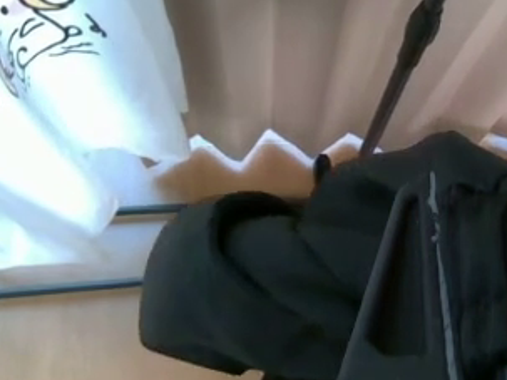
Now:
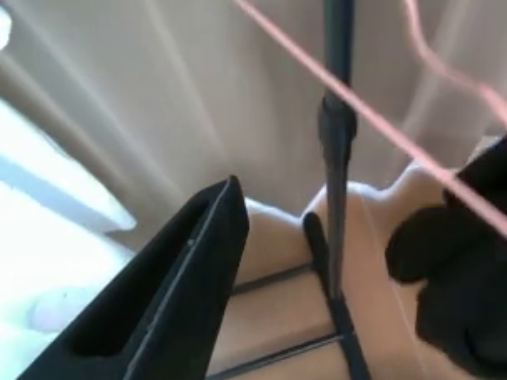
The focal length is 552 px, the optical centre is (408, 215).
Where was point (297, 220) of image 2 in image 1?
[309, 159]
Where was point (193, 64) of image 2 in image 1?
out of view
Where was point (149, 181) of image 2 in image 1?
[214, 73]
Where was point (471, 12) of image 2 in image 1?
out of view
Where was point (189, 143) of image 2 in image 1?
[255, 50]
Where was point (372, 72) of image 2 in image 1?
hidden
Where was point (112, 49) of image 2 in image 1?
out of view
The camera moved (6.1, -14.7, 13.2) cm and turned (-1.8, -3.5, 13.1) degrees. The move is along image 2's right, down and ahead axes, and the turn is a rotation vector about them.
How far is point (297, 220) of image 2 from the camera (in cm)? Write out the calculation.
In image 1: (309, 159)
Lens distortion: small
Corrected for the turn = (309, 159) rotated by (1.8, 3.5, -13.1) degrees = (331, 162)
Disparity in y = 162 − 220 = -58 px
Pixels from centre = 162 − 215 = -53 px
Depth = (focal length × move down − pixels from centre × move ahead) ÷ disparity = (552 × (-14.7) − (-53) × 13.2) ÷ (-58) = (-8114.4 − (-699.6)) ÷ (-58) = -7414.8 ÷ (-58) = 127.8 cm
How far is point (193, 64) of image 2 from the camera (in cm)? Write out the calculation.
In image 1: out of view, so can't triangulate
Estimated depth ≈ 69.8 cm
